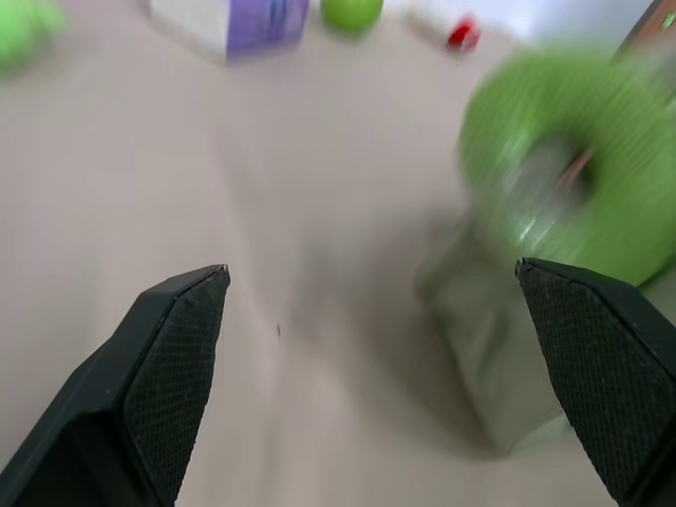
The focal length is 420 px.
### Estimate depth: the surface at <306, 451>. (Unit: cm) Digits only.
16.6

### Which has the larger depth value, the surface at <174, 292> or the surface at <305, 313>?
surface at <305, 313>

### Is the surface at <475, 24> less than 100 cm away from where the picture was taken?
Yep.

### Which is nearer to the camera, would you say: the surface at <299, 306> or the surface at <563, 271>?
surface at <563, 271>

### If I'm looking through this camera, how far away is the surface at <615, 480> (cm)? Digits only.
6.8

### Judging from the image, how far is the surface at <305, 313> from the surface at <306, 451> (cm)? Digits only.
6.4

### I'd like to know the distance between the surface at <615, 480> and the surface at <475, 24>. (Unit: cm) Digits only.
62.8

